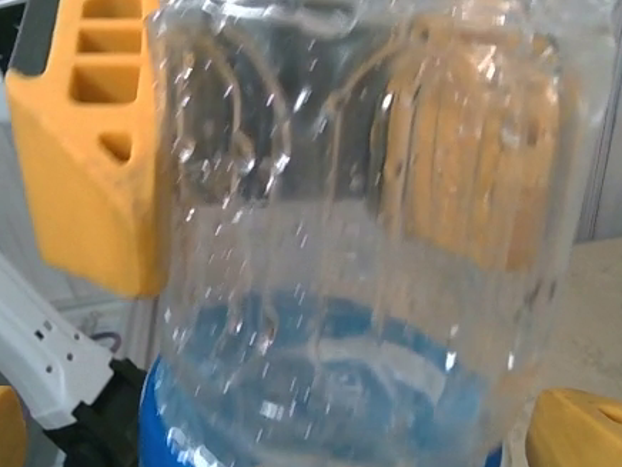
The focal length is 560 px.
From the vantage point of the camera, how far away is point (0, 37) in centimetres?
23.5

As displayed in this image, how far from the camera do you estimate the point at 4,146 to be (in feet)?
2.11

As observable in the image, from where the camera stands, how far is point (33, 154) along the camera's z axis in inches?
3.24

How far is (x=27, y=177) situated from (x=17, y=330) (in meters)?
0.37

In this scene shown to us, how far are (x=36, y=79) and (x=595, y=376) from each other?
63.9 centimetres

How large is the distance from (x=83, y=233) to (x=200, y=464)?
0.125 ft

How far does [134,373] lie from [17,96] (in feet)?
1.40

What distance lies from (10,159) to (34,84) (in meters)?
0.66

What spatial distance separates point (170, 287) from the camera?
0.08m

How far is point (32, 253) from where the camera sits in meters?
0.73

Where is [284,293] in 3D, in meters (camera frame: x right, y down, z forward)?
(-0.004, 0.008, 0.077)

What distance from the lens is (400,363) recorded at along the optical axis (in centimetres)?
8.0

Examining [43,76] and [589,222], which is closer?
[43,76]

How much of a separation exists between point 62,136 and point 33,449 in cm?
64.2

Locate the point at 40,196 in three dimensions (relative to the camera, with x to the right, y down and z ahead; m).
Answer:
(-0.043, -0.006, 0.086)

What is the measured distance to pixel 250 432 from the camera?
0.264 feet

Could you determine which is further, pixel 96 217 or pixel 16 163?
pixel 16 163

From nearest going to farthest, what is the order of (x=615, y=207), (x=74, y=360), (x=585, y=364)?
1. (x=74, y=360)
2. (x=585, y=364)
3. (x=615, y=207)

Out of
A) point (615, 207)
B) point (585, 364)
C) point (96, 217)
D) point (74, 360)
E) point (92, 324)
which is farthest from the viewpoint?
point (615, 207)

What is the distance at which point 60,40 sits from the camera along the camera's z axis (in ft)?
0.30

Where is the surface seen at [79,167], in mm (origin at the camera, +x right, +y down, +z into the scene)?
(-32, -9, 75)

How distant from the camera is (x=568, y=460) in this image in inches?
3.40

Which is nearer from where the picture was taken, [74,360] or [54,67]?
[54,67]
